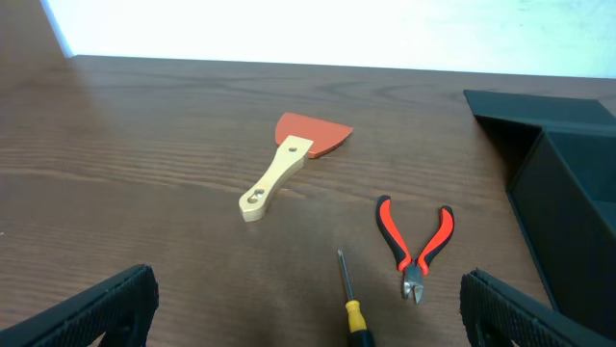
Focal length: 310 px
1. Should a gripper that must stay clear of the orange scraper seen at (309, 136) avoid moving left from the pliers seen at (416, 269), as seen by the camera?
yes
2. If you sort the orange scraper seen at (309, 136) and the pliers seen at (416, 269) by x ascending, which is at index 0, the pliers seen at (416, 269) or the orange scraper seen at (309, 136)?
the orange scraper
